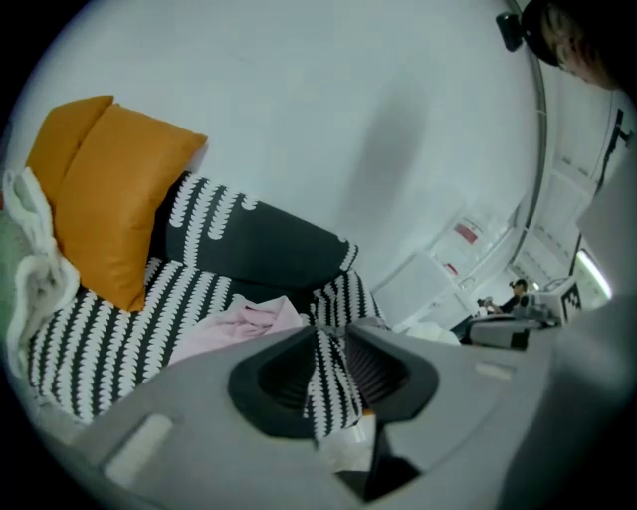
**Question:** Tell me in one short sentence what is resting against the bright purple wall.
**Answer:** The wall isn't purple but a pale, whitish colour, and cushions are resting against it.

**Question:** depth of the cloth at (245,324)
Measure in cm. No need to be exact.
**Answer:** 36 cm

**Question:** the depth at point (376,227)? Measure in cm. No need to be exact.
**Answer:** 70 cm

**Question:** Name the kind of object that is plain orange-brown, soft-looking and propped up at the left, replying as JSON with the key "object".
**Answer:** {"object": "cushion"}

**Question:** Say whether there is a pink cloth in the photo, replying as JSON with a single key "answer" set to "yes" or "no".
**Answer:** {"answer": "yes"}

